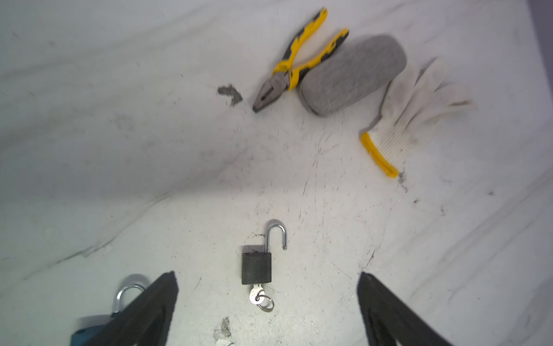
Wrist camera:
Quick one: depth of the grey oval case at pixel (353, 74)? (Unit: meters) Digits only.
0.246
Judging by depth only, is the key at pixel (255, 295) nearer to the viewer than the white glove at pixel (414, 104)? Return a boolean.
true
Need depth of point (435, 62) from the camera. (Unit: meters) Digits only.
0.322
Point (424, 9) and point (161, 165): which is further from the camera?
point (424, 9)
